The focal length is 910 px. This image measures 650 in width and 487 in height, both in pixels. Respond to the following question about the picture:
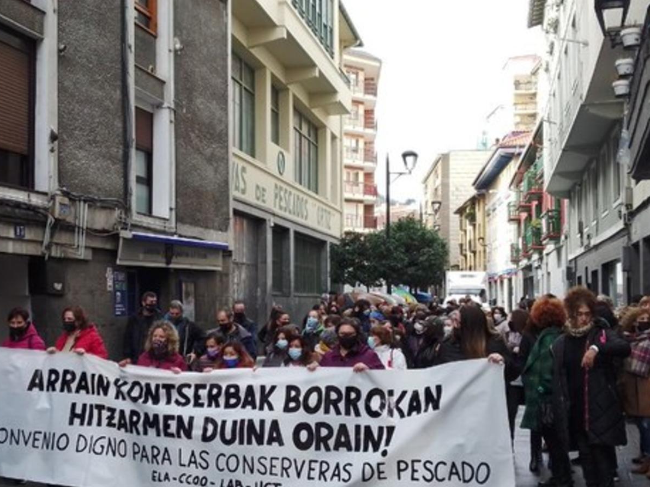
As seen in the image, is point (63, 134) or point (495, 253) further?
point (495, 253)

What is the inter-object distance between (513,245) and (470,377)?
57167 mm

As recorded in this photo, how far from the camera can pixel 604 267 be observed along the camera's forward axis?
29566mm

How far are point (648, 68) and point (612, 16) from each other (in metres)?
4.63

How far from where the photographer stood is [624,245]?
927 inches

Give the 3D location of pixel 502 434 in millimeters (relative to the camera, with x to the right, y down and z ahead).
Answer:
(1329, 1444, 6992)

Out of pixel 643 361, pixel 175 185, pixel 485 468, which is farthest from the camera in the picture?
pixel 175 185

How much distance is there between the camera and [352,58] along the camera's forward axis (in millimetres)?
78626

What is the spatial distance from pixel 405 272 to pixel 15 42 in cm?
3176

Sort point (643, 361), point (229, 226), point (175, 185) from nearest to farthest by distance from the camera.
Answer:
1. point (643, 361)
2. point (175, 185)
3. point (229, 226)

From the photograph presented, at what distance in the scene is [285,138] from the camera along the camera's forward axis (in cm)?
2648

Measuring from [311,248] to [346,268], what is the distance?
932 cm

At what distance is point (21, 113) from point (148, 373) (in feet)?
16.8

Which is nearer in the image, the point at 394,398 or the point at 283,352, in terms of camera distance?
the point at 394,398

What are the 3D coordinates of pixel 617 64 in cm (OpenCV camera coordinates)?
(502, -310, 1631)

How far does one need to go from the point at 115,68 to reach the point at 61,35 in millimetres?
1552

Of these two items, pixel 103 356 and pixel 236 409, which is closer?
pixel 236 409

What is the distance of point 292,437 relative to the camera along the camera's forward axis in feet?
24.3

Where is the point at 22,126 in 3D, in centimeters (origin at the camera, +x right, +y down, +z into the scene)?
(-389, -151, 1155)

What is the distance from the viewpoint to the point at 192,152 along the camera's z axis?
17.2 m

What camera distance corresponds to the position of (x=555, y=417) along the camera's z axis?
789 cm

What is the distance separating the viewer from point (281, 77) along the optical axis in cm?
2581

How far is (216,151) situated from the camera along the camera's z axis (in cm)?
1853
